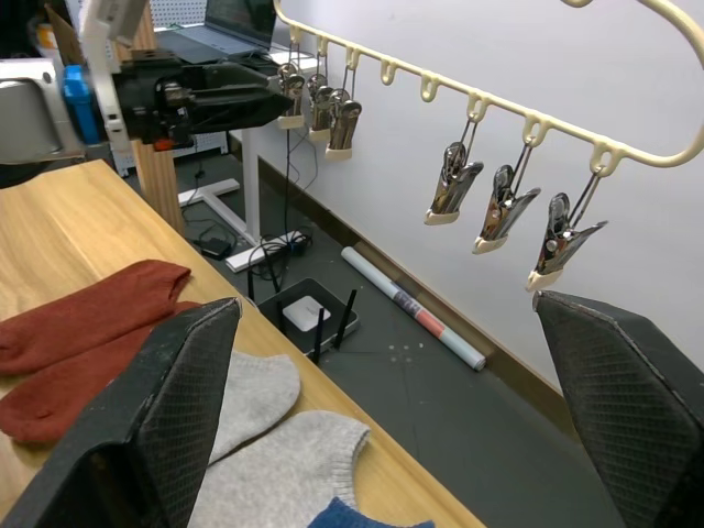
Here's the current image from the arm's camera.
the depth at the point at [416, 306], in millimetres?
1291mm
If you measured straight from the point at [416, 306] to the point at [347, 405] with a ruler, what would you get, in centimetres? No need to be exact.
94cm
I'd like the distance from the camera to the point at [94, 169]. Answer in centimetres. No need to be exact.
64cm
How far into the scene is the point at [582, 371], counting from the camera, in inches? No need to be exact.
3in
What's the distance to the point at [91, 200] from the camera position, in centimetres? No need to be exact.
58cm
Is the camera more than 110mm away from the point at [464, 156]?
yes
